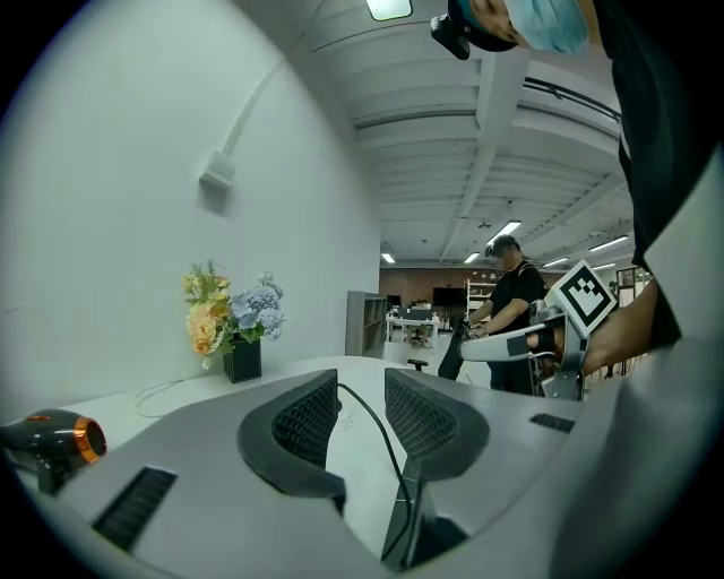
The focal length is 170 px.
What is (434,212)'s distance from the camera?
3018 millimetres

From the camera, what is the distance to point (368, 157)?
5.756ft

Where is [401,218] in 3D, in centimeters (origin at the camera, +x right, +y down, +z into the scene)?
(82.2, -144.5, 338.7)

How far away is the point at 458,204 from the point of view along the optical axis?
103.70 inches

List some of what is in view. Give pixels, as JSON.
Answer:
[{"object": "dryer", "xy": [51, 440]}, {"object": "cord", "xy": [385, 435]}]

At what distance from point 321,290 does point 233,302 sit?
67.2cm

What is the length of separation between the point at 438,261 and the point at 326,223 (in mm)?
4266

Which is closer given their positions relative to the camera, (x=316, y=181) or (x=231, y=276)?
(x=231, y=276)

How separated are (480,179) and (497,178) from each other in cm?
39.9

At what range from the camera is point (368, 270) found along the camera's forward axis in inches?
72.81

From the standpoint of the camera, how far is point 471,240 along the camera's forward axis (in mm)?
3930

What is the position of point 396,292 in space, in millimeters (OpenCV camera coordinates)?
(956, 130, 4640)

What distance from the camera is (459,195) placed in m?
2.390

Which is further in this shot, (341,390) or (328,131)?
(328,131)

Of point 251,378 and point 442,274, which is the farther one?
point 442,274

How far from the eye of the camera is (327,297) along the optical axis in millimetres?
1053

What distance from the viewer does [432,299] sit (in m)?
4.423

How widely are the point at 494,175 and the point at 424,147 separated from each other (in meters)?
1.156
